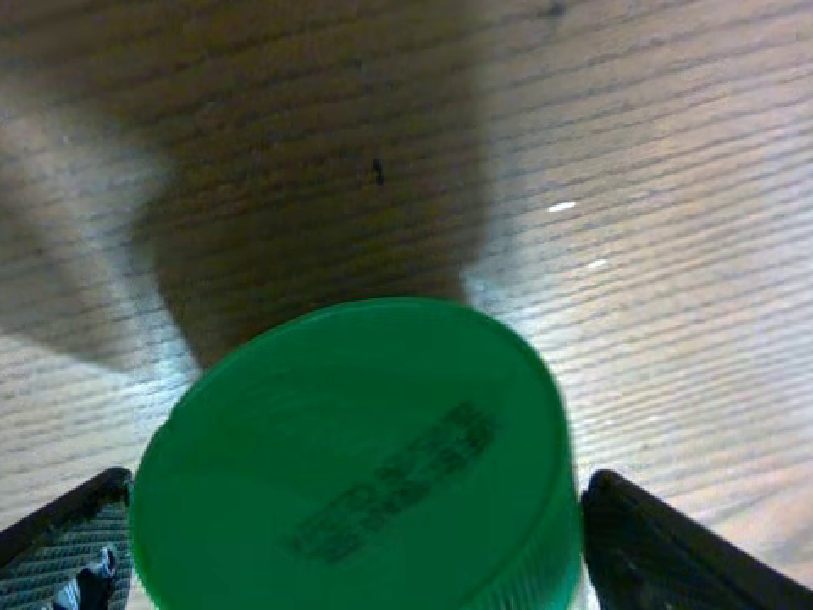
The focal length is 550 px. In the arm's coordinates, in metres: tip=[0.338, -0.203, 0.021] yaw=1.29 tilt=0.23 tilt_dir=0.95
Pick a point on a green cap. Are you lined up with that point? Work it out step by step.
Green cap: at (351, 441)
Where the gripper would land: (321, 388)
Offset right in the image ~ -0.001 m
Offset up in the image ~ 0.018 m (measured in the arm's xy plane; from this camera angle, the point appears below the landing spot)
Image right, in the arm's axes = (cos(yaw), sin(yaw)) = (cos(1.29), sin(1.29)) = (0.277, 0.961)
Image up, in the arm's axes = (-sin(yaw), cos(yaw)) = (-0.961, 0.277)
Move = offset right * image right + offset up * image up = -0.001 * (0.277, 0.961) + 0.018 * (-0.961, 0.277) = (-0.018, 0.004) m
Goal = tip + move = (0.338, -0.203) + (-0.018, 0.004) = (0.320, -0.199) m
Length of the move = sqrt((-0.018)**2 + 0.004**2) = 0.018 m
Lined up (within 0.02 m)? 0.018 < 0.02, so yes
